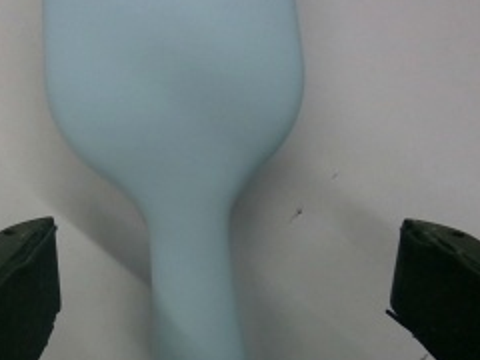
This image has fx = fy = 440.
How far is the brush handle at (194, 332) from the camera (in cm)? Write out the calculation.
Actual size ~ 2.0 cm
Endpoints: (154, 333), (238, 331)
Size in pixels = sqrt((238 - 154)**2 + (333 - 331)**2) = 84 px
Distance = focal length * actual size / size in pixels = 440 * 2.0 / 84 = 10.5 cm
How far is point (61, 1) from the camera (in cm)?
11.6
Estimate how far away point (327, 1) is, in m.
0.162
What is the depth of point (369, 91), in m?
0.151
